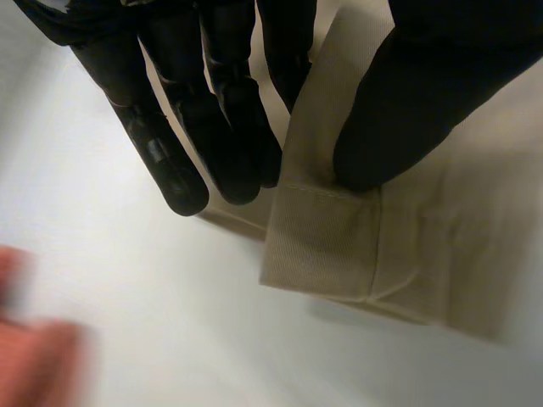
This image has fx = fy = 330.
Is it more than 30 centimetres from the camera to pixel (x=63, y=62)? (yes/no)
yes
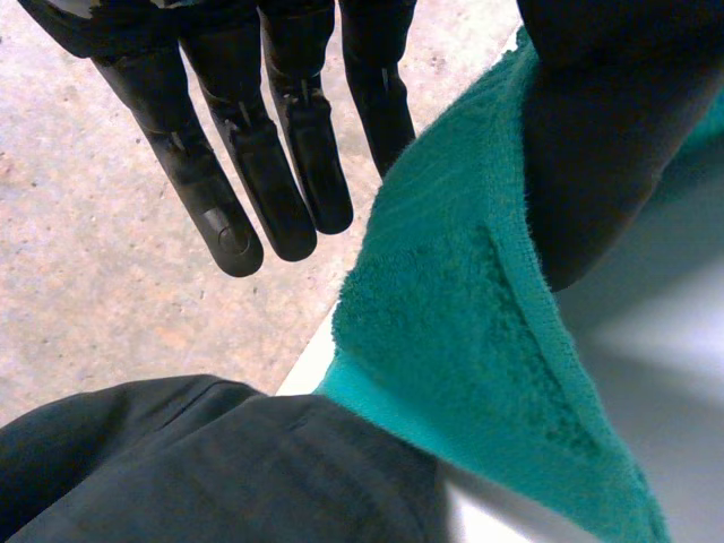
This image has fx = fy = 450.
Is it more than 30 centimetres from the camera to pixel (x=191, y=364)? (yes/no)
yes
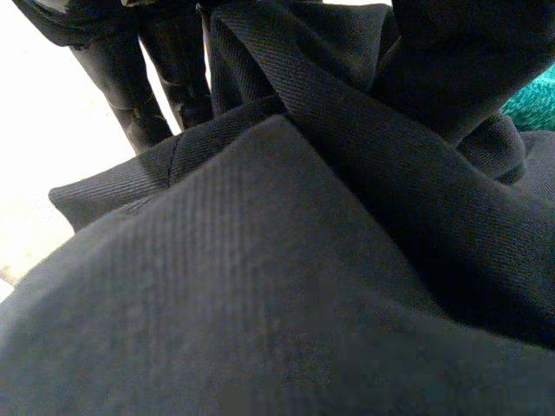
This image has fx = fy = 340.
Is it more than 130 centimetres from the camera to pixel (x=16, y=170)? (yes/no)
no
